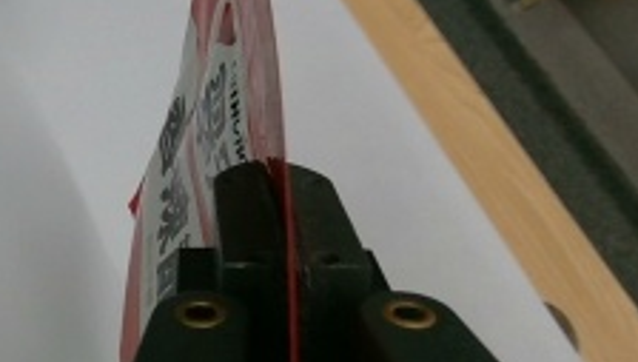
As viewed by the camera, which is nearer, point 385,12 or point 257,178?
point 257,178

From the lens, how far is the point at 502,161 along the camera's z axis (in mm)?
508

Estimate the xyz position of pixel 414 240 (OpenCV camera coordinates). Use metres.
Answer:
(0.060, 0.039, 0.423)

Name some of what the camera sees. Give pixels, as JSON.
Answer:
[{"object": "packet", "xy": [234, 89]}]

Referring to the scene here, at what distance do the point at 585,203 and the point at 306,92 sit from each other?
1.064 m

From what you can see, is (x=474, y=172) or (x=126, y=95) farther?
(x=474, y=172)

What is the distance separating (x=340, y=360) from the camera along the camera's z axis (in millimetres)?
82

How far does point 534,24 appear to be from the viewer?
1538 mm

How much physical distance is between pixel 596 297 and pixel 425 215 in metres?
0.149

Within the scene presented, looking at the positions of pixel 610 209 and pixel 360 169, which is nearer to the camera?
pixel 360 169

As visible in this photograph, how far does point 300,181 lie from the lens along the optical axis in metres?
0.112

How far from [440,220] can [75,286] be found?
243mm

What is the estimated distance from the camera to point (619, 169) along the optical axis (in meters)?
1.429

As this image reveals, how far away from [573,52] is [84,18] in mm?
1373

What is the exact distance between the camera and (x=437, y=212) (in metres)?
0.439

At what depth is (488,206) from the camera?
1.586 feet

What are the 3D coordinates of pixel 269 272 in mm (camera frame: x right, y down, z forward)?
(-7, 12, 80)

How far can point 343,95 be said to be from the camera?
1.485 ft
